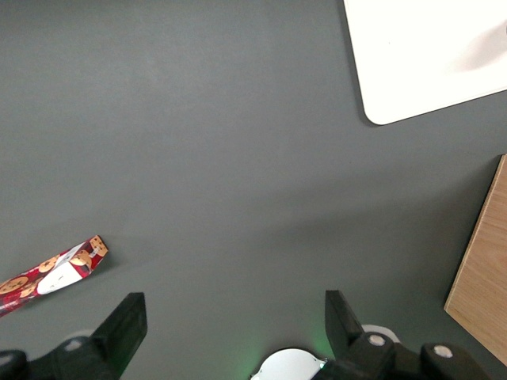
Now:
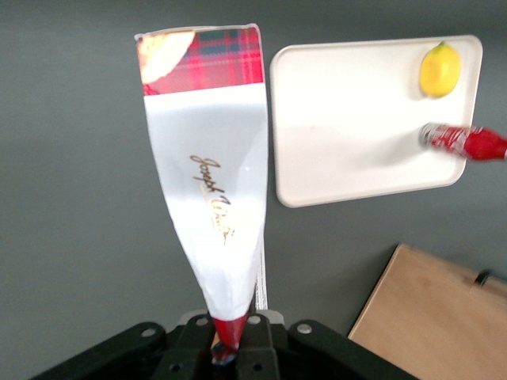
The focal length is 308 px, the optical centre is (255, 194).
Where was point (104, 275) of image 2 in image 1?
[214, 215]
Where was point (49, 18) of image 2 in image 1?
out of view
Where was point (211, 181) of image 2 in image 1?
out of view
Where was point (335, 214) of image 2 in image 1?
[425, 129]
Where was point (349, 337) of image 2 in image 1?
[462, 263]
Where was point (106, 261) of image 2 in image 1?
[215, 201]
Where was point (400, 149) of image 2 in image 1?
[488, 47]
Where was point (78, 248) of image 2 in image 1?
[191, 191]
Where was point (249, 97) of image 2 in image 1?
out of view
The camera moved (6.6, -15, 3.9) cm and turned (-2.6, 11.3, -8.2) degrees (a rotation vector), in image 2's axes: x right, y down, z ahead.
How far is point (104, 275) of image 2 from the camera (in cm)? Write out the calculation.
Same point in image 1: (214, 215)
Lens distortion: small
With the camera's turn undone = (214, 215) rotated by (2.6, -11.3, 8.2) degrees = (148, 191)
Parallax in y = 191 - 275 = -84 px
Pixels from centre = 191 - 194 = -3 px
Depth = (focal length × move down - pixels from centre × move ahead) / parallax = (308 × (-15) - (-3) × 3.9) / (-84) = (-4620 - (-11.7)) / (-84) = -4608.3 / (-84) = 54.9 cm
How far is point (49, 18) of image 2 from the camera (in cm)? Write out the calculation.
Same point in image 1: out of view, so can't triangulate
Depth by eye ≈ 41.2 cm
